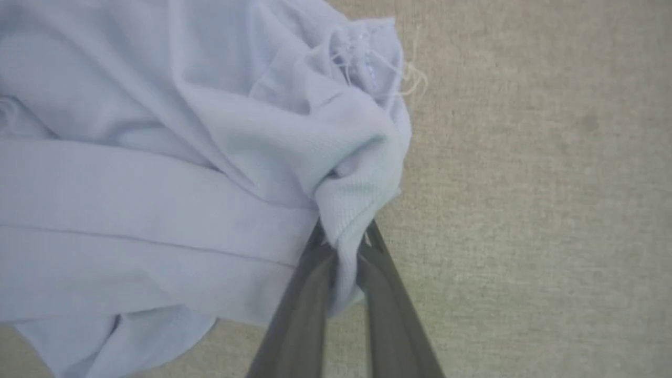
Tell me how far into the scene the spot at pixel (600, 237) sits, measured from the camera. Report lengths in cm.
11.4 cm.

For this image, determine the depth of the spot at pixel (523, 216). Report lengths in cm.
11.8 cm.

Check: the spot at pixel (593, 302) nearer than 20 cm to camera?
Yes.

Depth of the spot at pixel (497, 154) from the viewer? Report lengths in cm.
12.0 cm.

